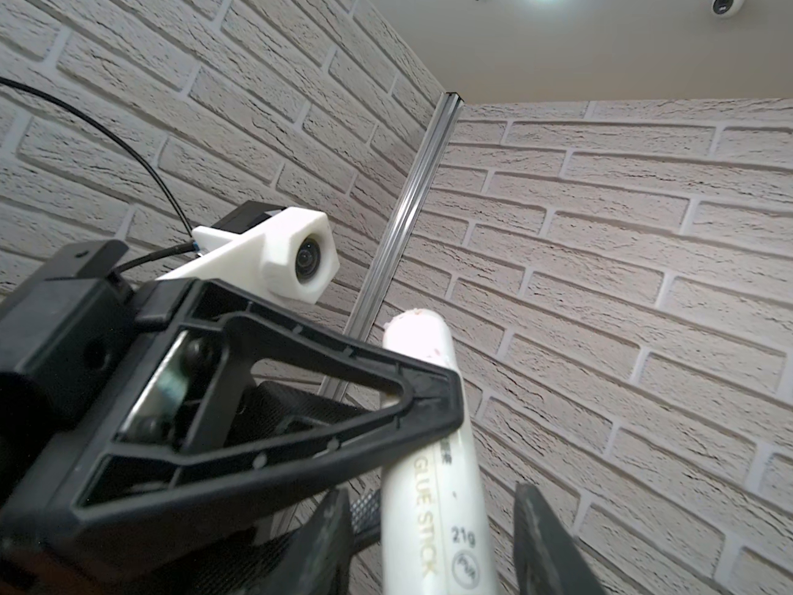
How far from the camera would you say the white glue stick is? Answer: That's 0.082 metres.
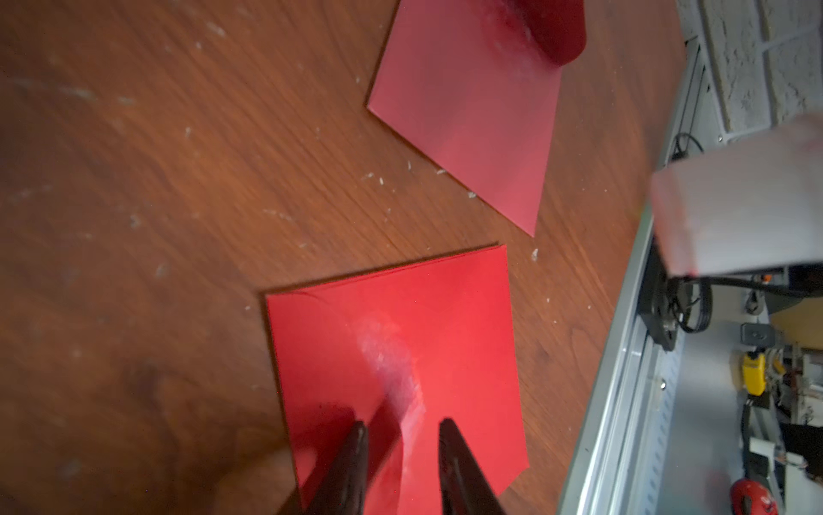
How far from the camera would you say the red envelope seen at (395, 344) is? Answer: That's 0.104 metres.
